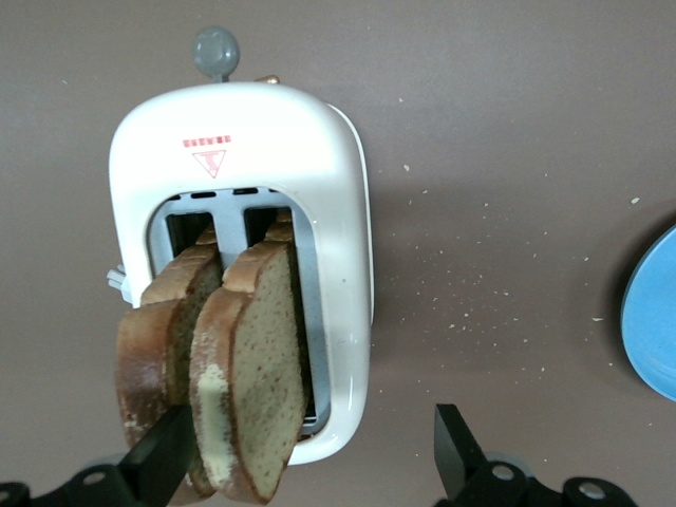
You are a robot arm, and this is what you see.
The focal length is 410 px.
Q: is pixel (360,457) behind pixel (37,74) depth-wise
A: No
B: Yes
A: B
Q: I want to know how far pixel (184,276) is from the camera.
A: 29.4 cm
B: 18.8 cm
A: B
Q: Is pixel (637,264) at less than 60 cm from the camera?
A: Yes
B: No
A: A
